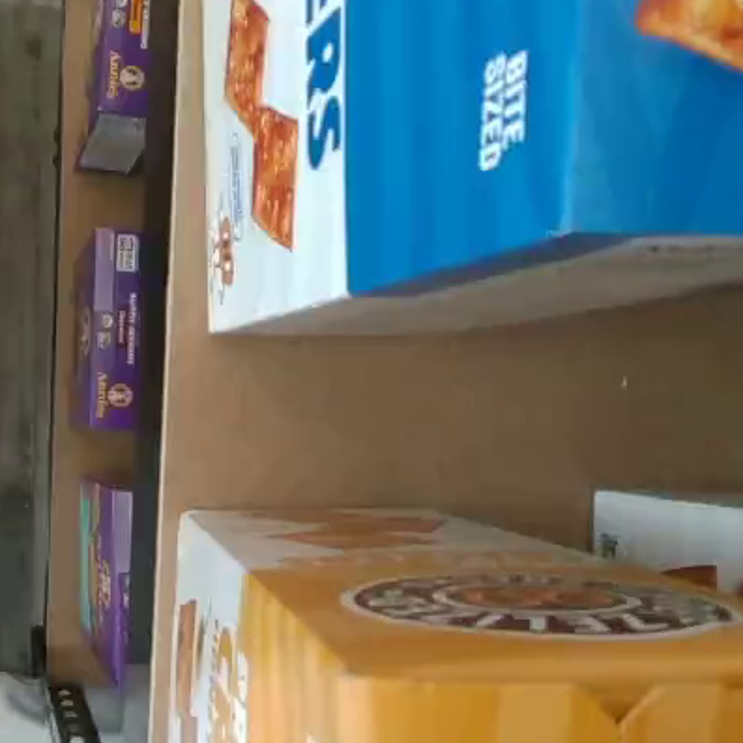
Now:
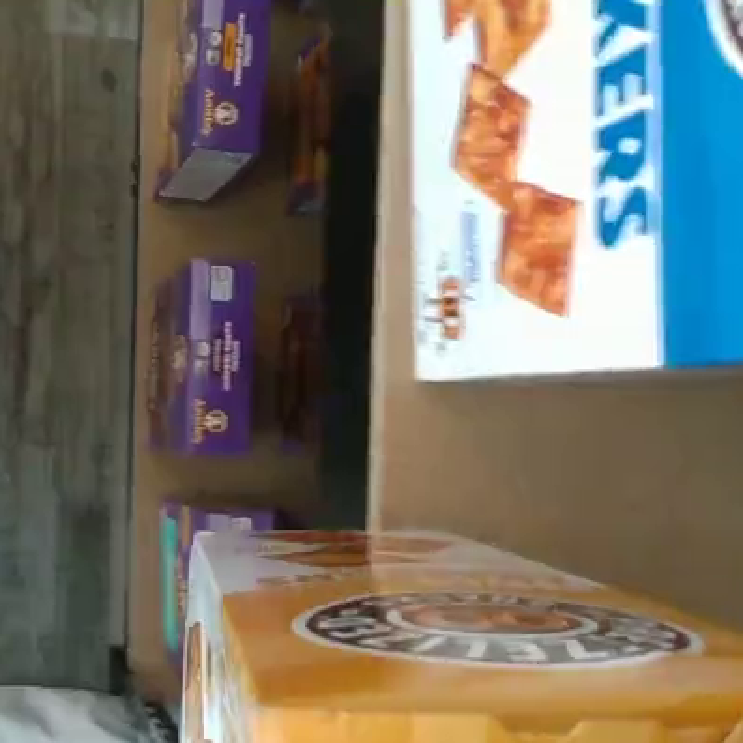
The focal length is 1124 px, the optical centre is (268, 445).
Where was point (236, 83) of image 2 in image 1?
[143, 46]
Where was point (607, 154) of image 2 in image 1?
[314, 64]
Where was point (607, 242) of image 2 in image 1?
[314, 162]
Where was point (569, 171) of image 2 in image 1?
[292, 89]
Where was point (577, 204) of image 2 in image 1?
[296, 124]
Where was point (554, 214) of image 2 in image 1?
[284, 137]
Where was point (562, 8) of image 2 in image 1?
out of view
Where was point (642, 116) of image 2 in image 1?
[337, 17]
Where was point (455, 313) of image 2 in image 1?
[229, 256]
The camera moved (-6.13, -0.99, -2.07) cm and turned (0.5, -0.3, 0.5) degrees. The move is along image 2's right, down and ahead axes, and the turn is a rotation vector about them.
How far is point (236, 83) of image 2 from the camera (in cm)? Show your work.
Match in image 1: (143, 46)
Lens distortion: small
Without the rotation = (143, 46) rotated by (-0.5, 0.3, -0.5) degrees = (146, 58)
Disparity in x = 146 - 236 = -90 px
Pixels from centre = 146 - 268 = -122 px
Depth = (focal length * move right - pixels from centre * move ahead) / disparity = (1124 * (-6.13) - (-122) * (-2.07)) / (-90) = (-6890.12 - 252.54) / (-90) = -7142.66 / (-90) = 79.4 cm
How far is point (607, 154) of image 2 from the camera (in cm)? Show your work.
Match in image 1: (314, 64)
Lens distortion: small
Without the rotation = (314, 64) rotated by (-0.5, 0.3, -0.5) degrees = (316, 74)
Disparity in x = 316 - 607 = -291 px
Pixels from centre = 316 - 268 = 48 px
Depth = (focal length * move right - pixels from centre * move ahead) / disparity = (1124 * (-6.13) - 48 * (-2.07)) / (-291) = (-6890.12 - (-99.36)) / (-291) = -6790.76 / (-291) = 23.3 cm
